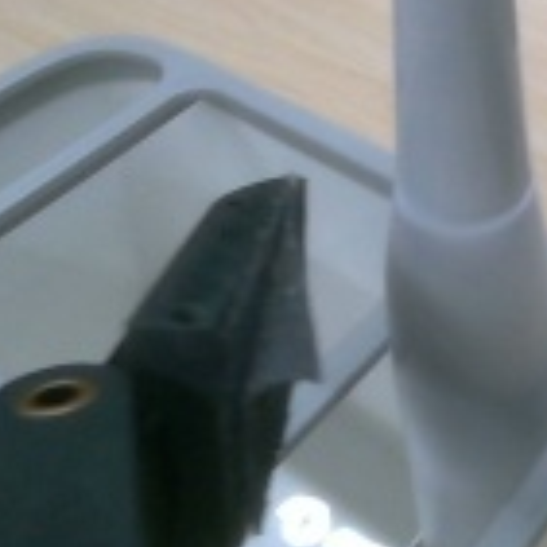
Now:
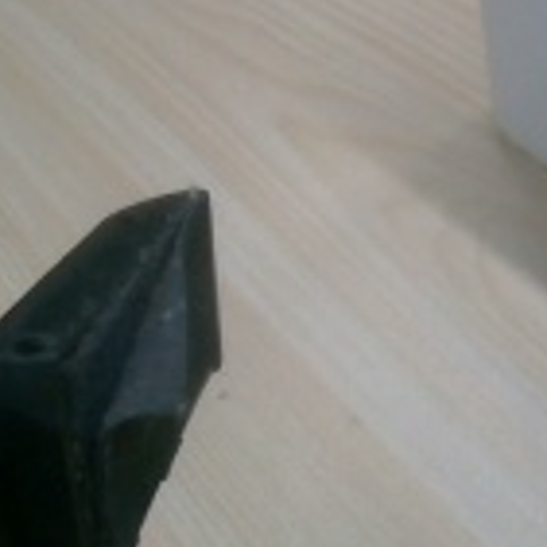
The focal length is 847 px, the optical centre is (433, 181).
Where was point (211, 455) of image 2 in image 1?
out of view
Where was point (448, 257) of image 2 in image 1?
out of view
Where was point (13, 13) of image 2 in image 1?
out of view
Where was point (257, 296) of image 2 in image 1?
out of view
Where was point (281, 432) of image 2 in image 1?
out of view
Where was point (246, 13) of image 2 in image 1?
out of view
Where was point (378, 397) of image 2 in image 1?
out of view
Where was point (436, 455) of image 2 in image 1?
out of view
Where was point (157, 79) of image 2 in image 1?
out of view
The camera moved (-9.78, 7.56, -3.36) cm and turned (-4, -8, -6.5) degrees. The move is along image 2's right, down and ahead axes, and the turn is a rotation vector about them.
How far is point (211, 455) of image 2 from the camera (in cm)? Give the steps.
Same point in image 1: out of view, so can't triangulate
Estimated depth ≈ 21.8 cm
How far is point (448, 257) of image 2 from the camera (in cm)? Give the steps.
Same point in image 1: out of view, so can't triangulate
Estimated depth ≈ 25.5 cm
